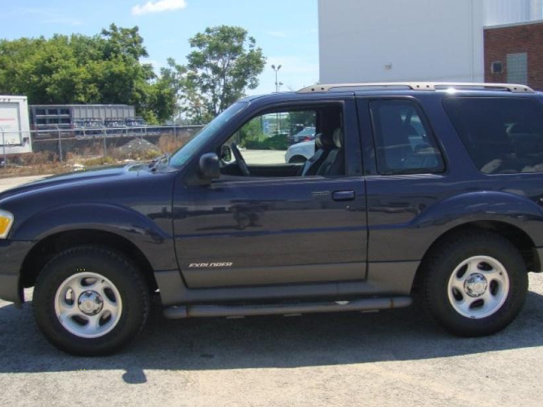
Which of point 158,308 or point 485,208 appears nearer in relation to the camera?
point 485,208

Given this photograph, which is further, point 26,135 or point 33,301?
point 26,135

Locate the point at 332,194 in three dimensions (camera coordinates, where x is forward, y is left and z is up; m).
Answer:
(4.33, -0.46, 0.07)

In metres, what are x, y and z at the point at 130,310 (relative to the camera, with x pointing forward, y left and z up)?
(4.32, 1.05, -0.79)

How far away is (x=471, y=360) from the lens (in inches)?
165

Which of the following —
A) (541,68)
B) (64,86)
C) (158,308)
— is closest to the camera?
(158,308)

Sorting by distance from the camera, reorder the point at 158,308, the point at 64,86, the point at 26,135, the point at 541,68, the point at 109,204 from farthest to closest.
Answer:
1. the point at 64,86
2. the point at 541,68
3. the point at 26,135
4. the point at 158,308
5. the point at 109,204

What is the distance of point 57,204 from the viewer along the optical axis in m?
4.27

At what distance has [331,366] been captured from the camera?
4164mm

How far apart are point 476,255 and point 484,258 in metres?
0.07

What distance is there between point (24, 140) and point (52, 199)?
22885 mm

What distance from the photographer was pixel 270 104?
15.0 feet

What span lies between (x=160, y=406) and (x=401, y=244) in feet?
6.81

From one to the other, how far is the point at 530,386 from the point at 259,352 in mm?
1922

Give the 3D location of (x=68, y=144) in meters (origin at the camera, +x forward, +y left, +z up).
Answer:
(26.43, 9.21, 2.70)

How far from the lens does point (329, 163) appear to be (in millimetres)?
4586

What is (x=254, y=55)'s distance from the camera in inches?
2094

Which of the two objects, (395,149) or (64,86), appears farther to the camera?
(64,86)

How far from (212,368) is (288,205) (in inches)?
51.4

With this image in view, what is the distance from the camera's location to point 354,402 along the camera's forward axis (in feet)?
11.9

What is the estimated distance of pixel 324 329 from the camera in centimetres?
492

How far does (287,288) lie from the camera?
4391mm

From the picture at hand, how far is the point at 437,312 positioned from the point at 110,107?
3969cm
